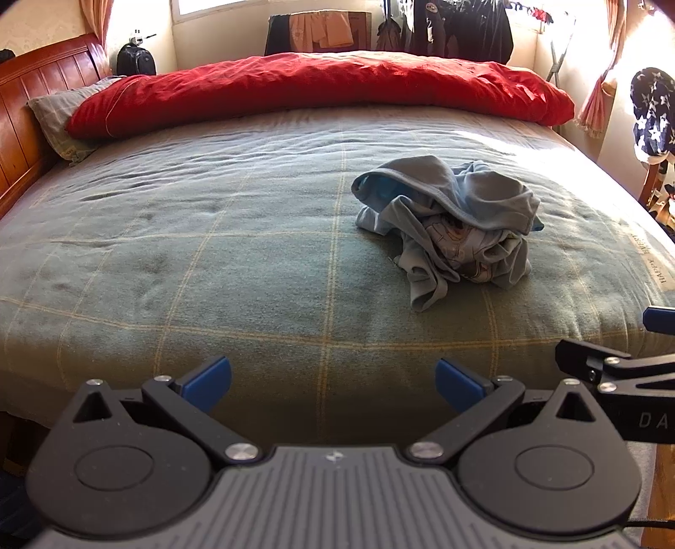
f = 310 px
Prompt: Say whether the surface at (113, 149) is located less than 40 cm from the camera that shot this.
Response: Nope.

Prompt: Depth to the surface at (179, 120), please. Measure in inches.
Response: 30.7

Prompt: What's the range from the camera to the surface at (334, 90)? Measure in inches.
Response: 29.9

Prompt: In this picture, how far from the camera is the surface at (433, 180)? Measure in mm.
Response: 279

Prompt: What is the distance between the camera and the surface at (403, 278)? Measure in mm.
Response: 315

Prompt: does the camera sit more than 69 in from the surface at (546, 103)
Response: Nope.

